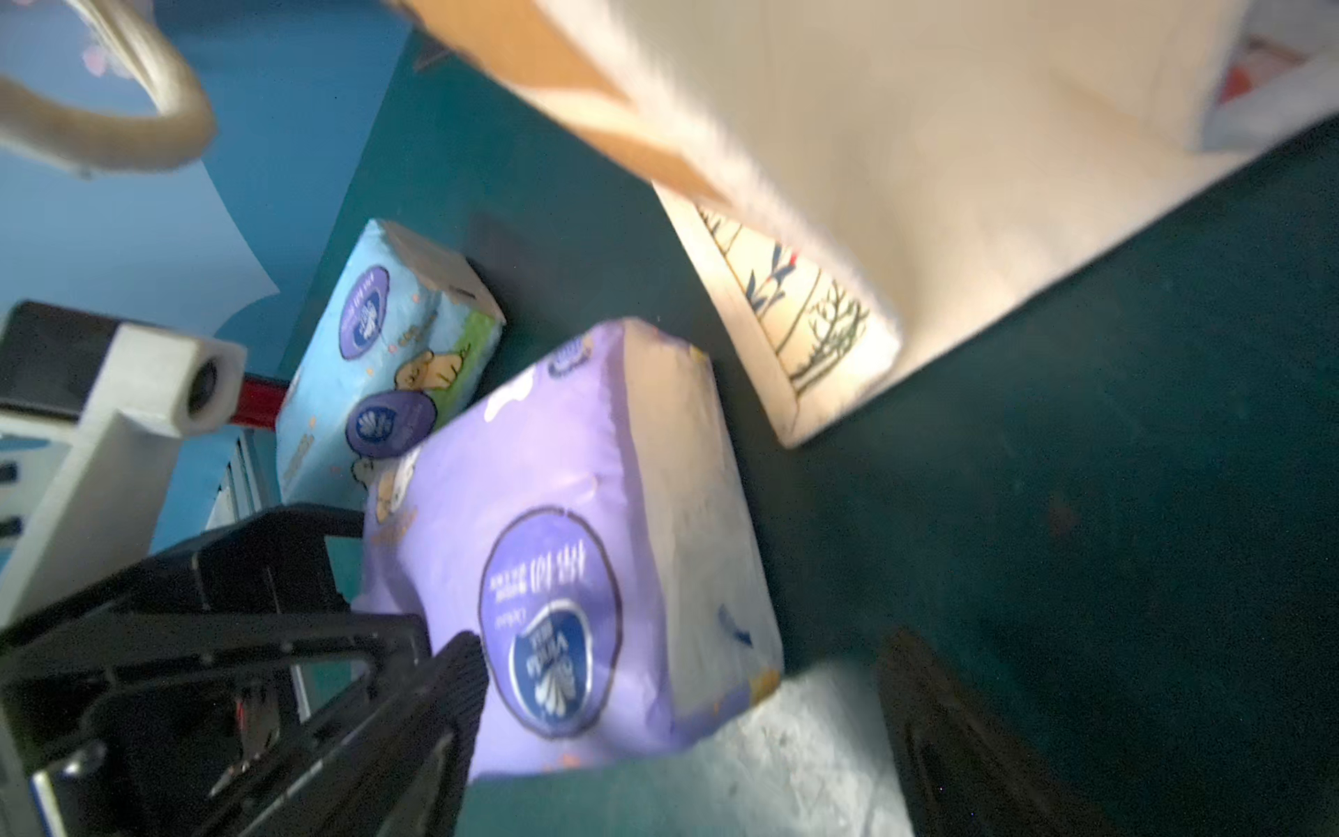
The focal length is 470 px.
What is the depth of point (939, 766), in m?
0.08
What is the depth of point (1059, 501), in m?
0.10
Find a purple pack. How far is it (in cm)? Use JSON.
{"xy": [560, 530], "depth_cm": 11.4}
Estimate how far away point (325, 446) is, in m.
0.22
